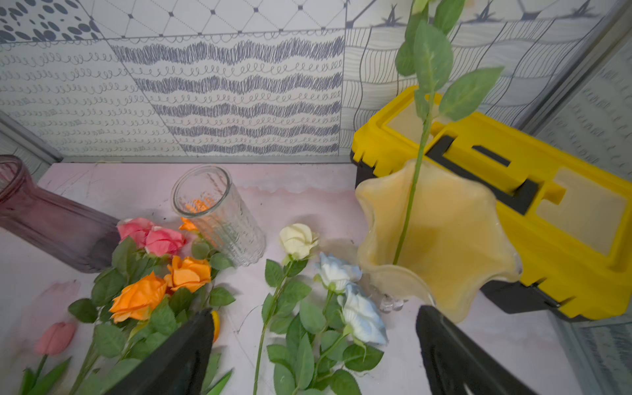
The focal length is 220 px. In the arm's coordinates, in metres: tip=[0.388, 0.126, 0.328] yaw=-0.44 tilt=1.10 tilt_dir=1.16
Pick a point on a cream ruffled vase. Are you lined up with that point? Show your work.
Cream ruffled vase: pixel (444, 231)
Spot straight below the gripper: (323, 354)
Error right in the image ~ 0.151 m
Error up in the image ~ 0.110 m
Image right, in the arm's axes = (cos(yaw), sin(yaw)) = (cos(-0.44), sin(-0.44)) = (0.905, -0.426)
Image up, in the arm's axes = (-sin(yaw), cos(yaw)) = (0.426, 0.905)
Move = error right * image right + error up * image up = 0.151 * (0.905, -0.426) + 0.110 * (0.426, 0.905) = (0.184, 0.035) m
Target = tip + move = (0.388, 0.126) + (0.184, 0.035) = (0.572, 0.161) m
Distance to move = sqrt(0.184**2 + 0.035**2) = 0.187 m
Lined up (within 0.02 m)? 0.187 >= 0.02, so no
